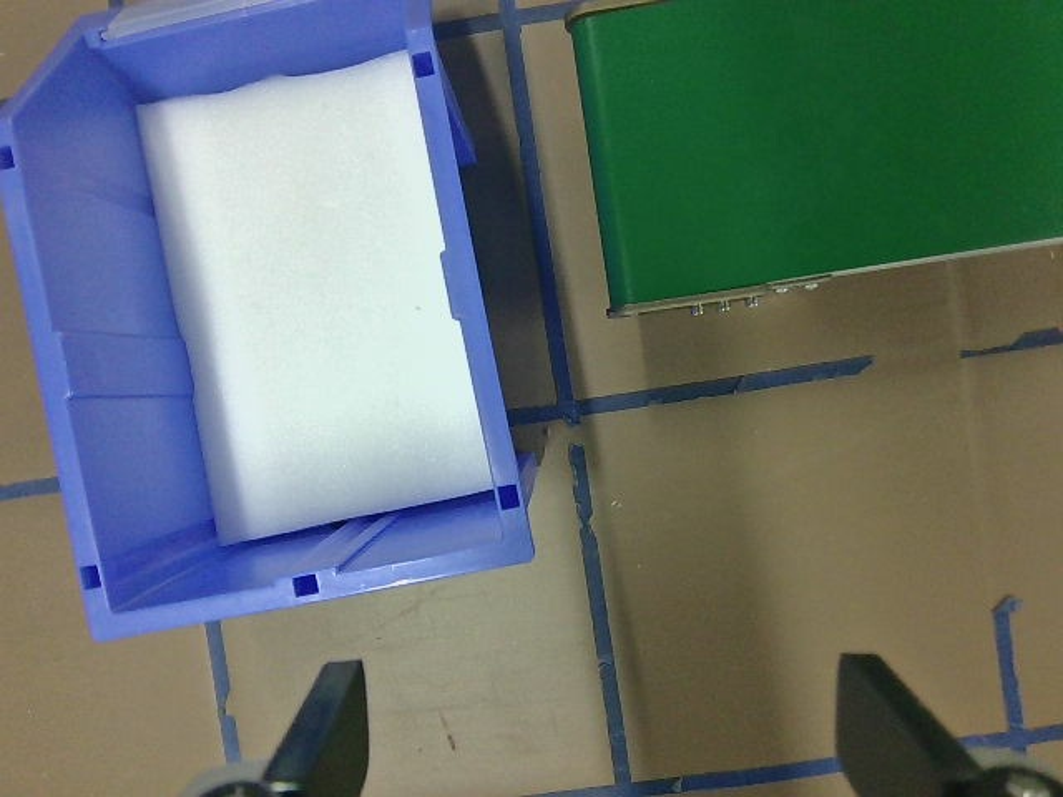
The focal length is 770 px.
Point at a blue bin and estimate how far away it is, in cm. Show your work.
Position in the image: (156, 572)
Endpoints: (32, 343), (472, 256)
Apparent size = sqrt((472 - 32)^2 + (343 - 256)^2) = 449 px
True size: about 20.1 cm
Depth = focal length * true size / apparent size = 770 * 20.1 / 449 = 34.5 cm
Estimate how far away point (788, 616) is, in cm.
46.5
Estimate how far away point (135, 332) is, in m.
0.399
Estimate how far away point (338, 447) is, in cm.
43.4
